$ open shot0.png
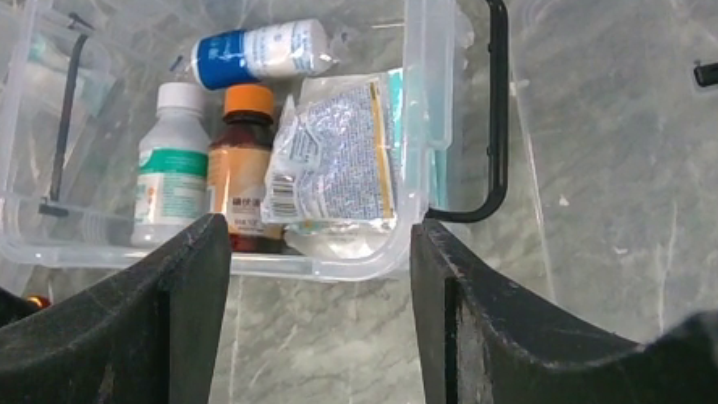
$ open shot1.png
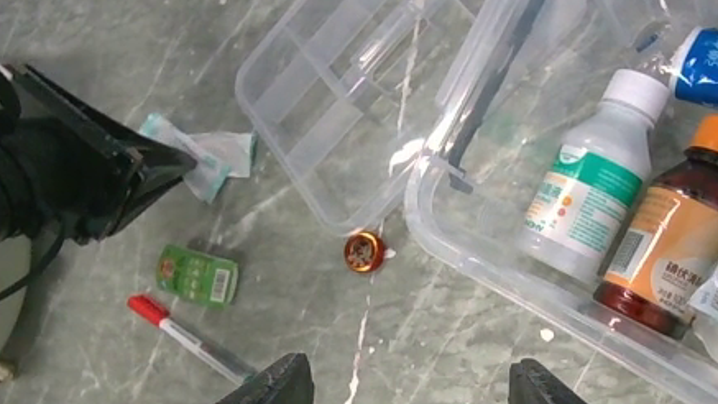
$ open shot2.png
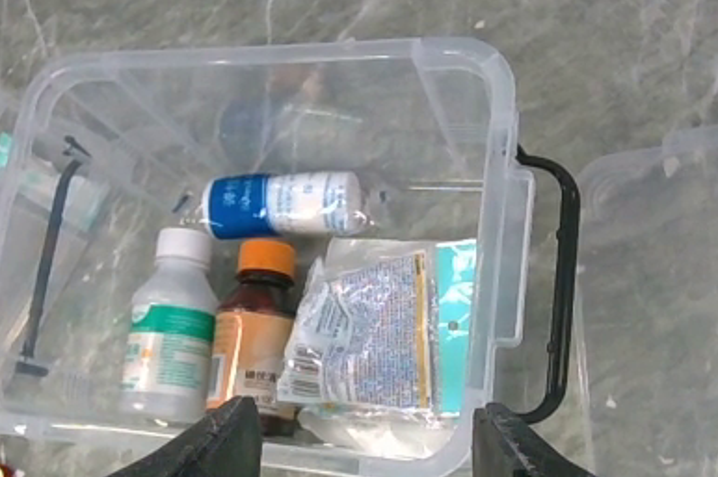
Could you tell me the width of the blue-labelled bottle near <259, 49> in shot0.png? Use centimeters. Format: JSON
{"value_cm": 3.0}
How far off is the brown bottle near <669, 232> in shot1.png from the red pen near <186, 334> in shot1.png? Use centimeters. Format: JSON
{"value_cm": 33.8}
